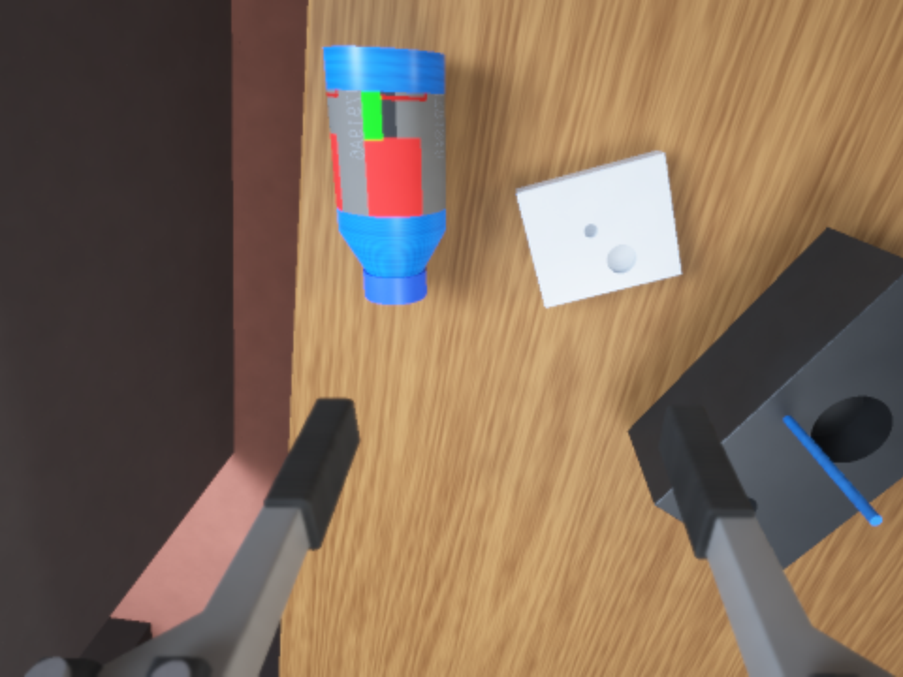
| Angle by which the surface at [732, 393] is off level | 90° |
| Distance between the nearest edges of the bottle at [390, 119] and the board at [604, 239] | 0.03 metres |
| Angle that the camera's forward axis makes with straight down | 25° |
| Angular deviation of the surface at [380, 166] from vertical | 88° |
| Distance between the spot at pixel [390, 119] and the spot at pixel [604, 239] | 0.12 metres |
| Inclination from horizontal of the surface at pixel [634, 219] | 0° |
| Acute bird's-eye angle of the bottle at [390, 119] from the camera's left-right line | 90° |
